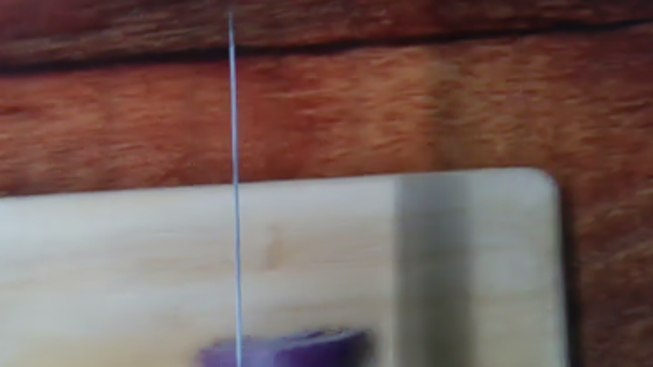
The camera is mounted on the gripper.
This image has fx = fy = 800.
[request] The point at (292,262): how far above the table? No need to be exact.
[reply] Its height is 17 millimeters.
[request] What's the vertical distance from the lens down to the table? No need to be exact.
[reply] The camera is at 381 millimeters.
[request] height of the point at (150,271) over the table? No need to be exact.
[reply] It's 17 millimeters up.
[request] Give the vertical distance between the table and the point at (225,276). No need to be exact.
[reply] Its height is 17 millimeters.
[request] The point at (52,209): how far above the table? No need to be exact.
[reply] Its height is 17 millimeters.
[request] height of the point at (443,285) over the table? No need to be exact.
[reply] Its height is 17 millimeters.
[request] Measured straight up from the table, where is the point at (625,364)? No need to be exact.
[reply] Its height is 0 millimeters.
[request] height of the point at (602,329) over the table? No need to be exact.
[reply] Its height is 0 millimeters.
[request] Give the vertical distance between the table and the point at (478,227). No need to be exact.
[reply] Its height is 17 millimeters.
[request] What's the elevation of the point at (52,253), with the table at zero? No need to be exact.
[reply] Its height is 18 millimeters.
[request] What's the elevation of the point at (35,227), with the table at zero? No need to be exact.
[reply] Its height is 17 millimeters.
